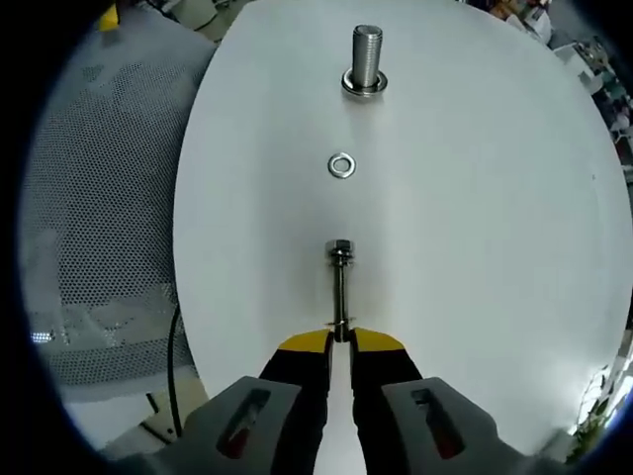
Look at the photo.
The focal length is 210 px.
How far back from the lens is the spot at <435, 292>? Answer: About 13 centimetres.
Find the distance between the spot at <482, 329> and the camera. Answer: About 13 centimetres.
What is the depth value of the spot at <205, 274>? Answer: About 14 centimetres.
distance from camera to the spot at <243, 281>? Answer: About 14 centimetres.
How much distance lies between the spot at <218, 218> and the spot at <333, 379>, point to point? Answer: About 15 centimetres.
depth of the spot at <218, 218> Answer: About 15 centimetres.
